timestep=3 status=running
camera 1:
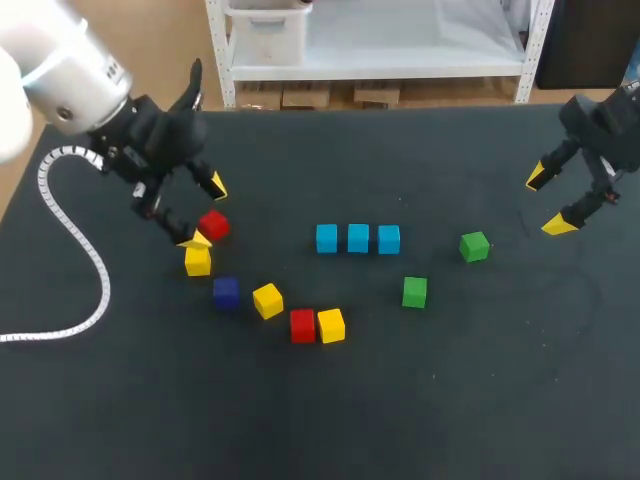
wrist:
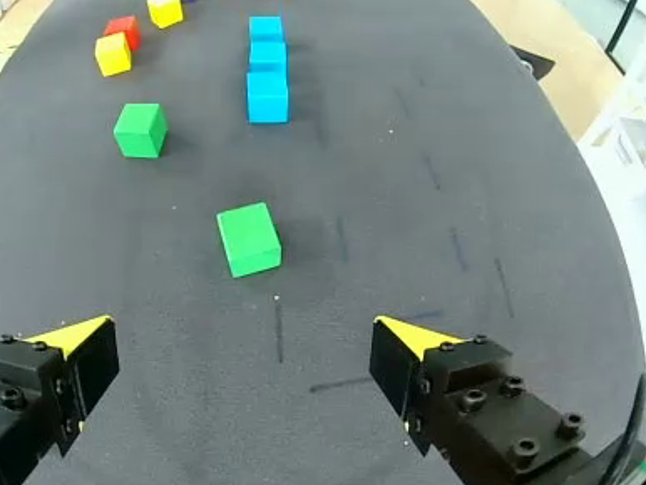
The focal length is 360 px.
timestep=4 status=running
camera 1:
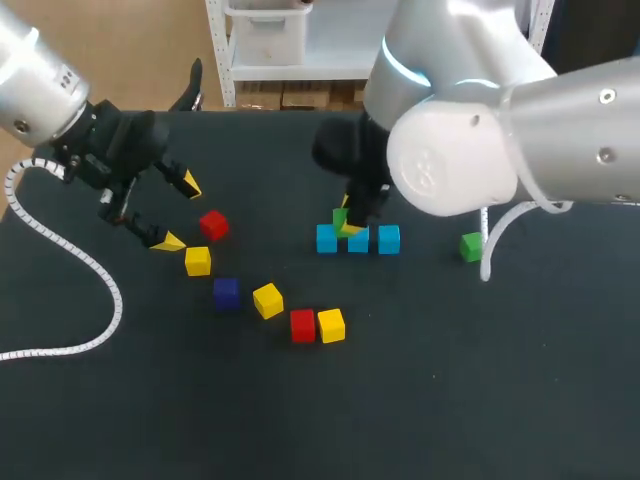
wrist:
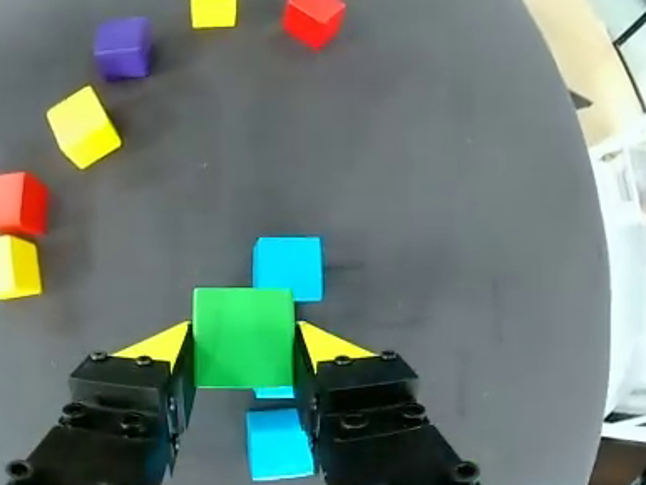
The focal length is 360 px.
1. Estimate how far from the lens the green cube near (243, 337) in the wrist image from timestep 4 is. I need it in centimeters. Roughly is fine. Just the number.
11
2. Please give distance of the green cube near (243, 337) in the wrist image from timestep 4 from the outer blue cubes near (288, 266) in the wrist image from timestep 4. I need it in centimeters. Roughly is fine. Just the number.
5
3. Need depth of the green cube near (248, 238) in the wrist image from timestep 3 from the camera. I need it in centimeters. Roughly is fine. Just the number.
19
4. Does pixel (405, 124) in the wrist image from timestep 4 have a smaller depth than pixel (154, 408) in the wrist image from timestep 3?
No.
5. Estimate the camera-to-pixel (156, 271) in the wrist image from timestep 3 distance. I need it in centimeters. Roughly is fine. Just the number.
21
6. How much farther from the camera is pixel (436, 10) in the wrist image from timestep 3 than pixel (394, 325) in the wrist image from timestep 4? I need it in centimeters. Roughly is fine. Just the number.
19
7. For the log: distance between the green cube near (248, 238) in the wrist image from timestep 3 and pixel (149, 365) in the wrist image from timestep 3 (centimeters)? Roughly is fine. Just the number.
10
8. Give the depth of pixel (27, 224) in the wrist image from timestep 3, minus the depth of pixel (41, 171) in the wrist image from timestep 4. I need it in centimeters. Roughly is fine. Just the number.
4
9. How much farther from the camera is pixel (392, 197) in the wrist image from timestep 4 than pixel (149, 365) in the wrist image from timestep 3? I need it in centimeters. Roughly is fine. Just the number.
4
